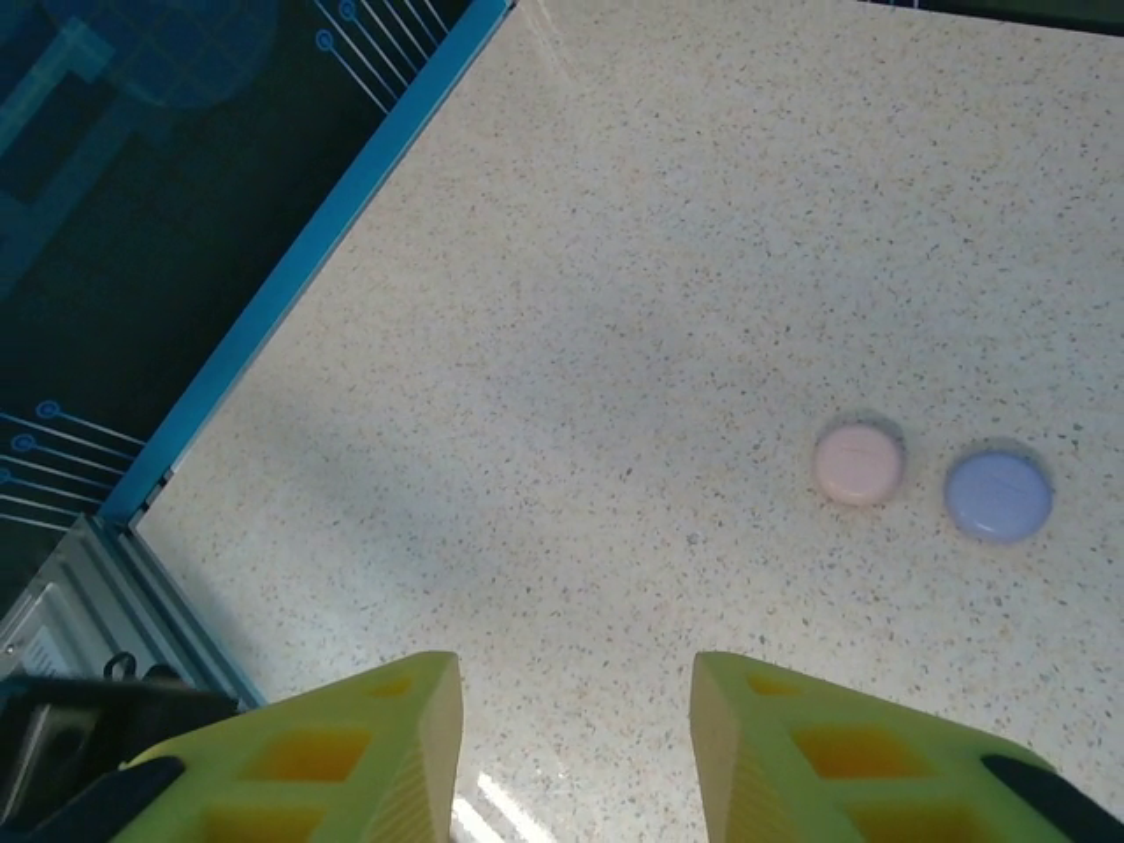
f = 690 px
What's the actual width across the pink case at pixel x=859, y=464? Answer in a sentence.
A grasp on the pink case at pixel x=859, y=464 requires a jaw opening of about 0.049 meters.
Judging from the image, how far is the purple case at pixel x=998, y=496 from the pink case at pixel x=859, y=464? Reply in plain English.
Straight-line distance, the purple case at pixel x=998, y=496 to the pink case at pixel x=859, y=464: 0.070 meters.
